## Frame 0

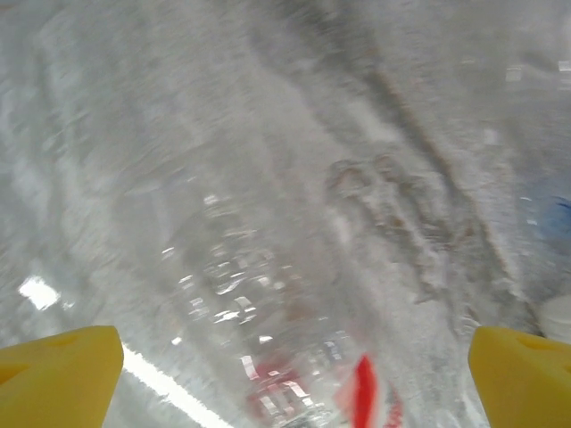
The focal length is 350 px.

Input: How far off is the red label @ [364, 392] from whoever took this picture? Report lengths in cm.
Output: About 16.2cm from the camera.
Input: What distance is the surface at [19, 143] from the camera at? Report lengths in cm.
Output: It's roughly 16.6cm from the lens.
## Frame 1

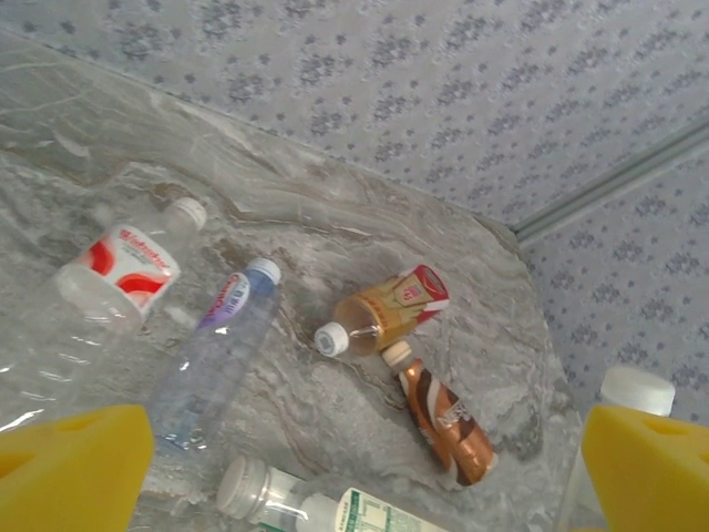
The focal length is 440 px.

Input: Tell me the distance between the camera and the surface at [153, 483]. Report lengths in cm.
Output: Roughly 30.7cm.
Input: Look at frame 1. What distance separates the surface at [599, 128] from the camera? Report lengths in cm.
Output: I'd estimate 68.6cm.
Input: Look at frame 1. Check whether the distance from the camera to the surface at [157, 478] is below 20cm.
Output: no
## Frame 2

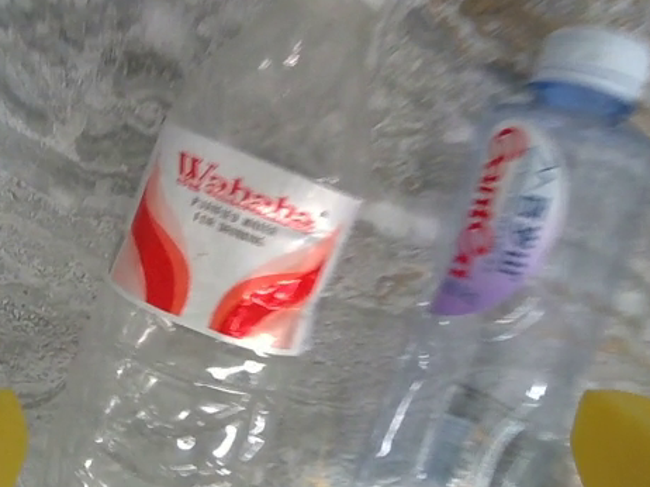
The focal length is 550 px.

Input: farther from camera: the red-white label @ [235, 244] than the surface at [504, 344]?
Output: no
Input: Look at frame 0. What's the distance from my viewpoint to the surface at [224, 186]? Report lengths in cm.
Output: Around 18.8cm.
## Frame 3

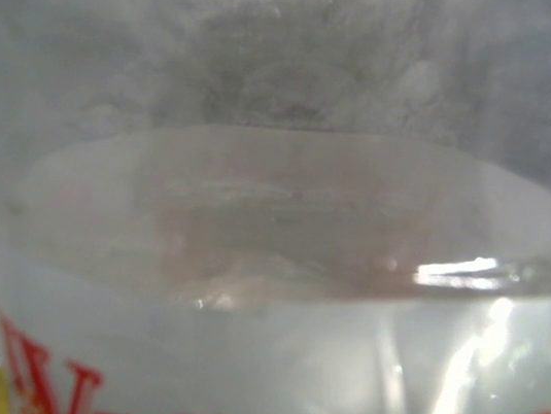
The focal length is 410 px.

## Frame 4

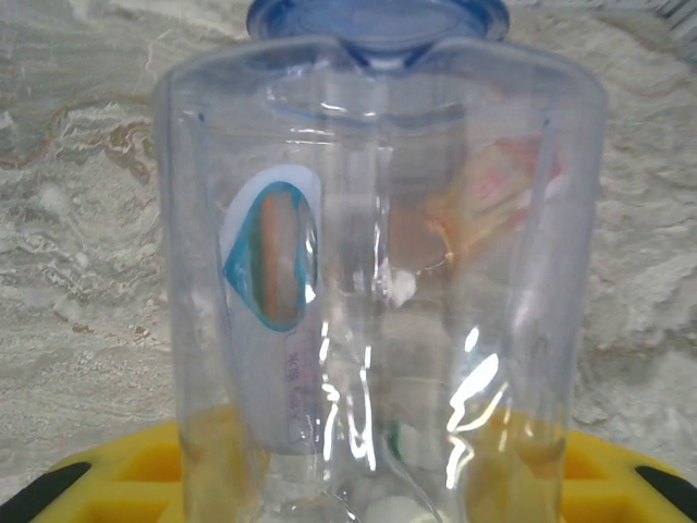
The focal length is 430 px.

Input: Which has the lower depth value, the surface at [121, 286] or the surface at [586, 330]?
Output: Going with the surface at [121, 286].
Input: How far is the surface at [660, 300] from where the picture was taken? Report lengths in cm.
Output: 42.8cm.
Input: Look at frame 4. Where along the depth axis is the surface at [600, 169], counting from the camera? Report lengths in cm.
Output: Estimated at 45.5cm.
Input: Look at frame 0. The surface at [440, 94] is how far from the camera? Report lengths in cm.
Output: The depth is 21.4cm.
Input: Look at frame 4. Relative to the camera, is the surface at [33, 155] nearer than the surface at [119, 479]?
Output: no
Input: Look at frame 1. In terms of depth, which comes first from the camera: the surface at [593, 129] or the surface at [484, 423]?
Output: It's the surface at [484, 423].
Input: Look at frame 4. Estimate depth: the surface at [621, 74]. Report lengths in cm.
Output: Around 51.5cm.
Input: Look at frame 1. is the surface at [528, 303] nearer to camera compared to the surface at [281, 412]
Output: no
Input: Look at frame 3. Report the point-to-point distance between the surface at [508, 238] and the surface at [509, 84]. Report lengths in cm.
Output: Approximately 3.5cm.
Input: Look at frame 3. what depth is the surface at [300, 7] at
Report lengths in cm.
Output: The surface at [300, 7] sits about 7.6cm away.
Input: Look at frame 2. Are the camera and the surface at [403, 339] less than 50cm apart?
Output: yes
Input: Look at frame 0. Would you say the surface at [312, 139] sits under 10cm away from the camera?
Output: no
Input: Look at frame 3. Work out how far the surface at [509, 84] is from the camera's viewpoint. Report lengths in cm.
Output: 8.1cm or so.
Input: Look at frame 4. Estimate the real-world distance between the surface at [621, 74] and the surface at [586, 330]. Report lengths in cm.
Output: Roughly 33.8cm.
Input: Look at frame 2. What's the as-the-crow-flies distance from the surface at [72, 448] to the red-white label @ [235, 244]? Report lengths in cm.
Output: ~12.9cm
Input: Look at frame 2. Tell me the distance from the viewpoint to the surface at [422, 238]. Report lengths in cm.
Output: Close to 21.1cm.
